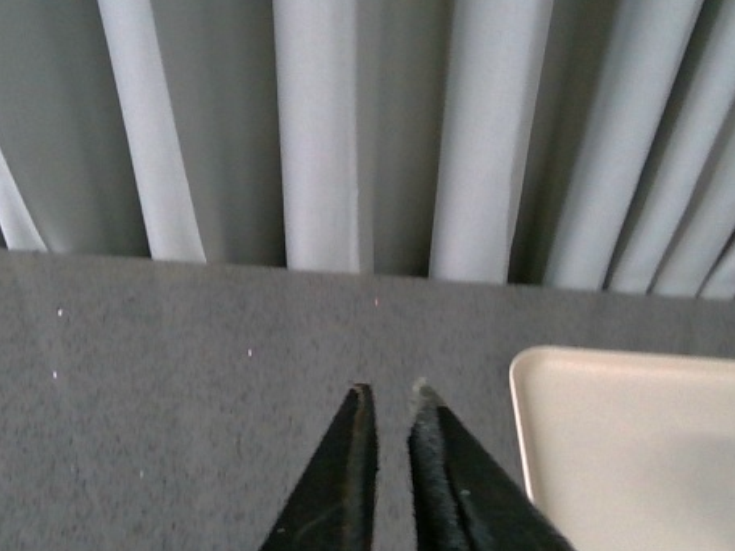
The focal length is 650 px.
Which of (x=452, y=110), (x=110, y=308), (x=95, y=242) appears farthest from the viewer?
(x=95, y=242)

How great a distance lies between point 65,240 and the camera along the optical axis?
23.09 inches

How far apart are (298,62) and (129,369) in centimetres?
25.7

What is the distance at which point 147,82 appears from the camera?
0.467m

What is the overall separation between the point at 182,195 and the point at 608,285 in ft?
1.248

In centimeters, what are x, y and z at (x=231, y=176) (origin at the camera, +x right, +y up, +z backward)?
(-11.9, 8.6, -55.2)

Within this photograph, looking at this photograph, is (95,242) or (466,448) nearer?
(466,448)

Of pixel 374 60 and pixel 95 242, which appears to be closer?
pixel 374 60

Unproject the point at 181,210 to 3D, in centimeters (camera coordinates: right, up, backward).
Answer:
(-16.0, 5.6, -54.4)

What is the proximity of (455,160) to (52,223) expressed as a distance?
1.192 ft

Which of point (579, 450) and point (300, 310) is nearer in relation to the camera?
point (579, 450)

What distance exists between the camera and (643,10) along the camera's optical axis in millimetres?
424

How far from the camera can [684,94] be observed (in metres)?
0.465

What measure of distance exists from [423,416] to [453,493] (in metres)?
0.018

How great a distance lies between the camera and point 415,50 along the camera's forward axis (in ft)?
1.585

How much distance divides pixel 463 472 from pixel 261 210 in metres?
0.524

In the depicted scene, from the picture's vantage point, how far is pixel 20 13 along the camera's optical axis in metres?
0.460

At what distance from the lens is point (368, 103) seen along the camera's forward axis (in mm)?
478

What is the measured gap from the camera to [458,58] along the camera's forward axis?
0.469 metres

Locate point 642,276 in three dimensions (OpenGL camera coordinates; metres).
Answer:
(0.235, -0.001, -0.566)

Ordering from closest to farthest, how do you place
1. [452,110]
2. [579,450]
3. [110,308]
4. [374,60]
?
[579,450]
[374,60]
[452,110]
[110,308]

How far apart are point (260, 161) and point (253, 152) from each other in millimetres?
11

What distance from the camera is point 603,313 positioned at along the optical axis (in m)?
0.556
